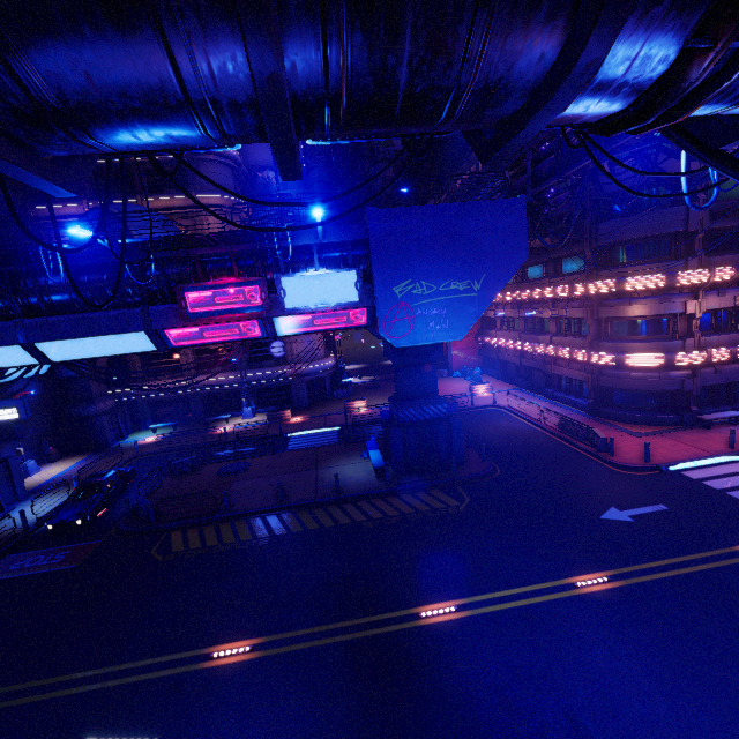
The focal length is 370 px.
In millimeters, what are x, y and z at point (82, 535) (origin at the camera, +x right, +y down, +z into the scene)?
(-14160, 8177, 18234)

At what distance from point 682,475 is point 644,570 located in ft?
27.3

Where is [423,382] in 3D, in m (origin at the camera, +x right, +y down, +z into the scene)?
(3.02, 0.75, 20.77)

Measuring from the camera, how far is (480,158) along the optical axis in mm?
2834

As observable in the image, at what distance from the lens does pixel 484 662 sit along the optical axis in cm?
970

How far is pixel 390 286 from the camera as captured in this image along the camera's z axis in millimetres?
16609

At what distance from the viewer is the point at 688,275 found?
826 inches

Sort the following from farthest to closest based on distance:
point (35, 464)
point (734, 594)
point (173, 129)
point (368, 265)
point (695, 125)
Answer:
point (35, 464) → point (368, 265) → point (734, 594) → point (695, 125) → point (173, 129)

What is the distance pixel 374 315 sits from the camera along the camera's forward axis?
1748 cm

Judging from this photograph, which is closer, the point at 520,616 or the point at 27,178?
the point at 27,178

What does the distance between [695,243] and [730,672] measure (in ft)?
71.1

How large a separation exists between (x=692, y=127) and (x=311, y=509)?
18.5 metres

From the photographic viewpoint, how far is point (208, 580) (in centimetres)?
1400

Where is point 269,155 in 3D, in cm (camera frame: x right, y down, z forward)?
(-1194, -2561, 4419)

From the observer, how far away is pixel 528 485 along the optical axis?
721 inches

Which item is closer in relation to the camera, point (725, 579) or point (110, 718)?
point (110, 718)

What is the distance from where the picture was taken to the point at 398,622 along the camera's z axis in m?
11.2

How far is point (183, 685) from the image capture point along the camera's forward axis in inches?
392

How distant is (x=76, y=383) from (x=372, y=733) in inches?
1373

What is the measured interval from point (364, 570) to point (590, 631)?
7.15m

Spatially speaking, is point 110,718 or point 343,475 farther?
point 343,475

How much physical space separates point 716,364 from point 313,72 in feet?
99.2

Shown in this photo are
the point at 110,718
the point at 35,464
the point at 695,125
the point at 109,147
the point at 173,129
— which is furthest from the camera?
the point at 35,464
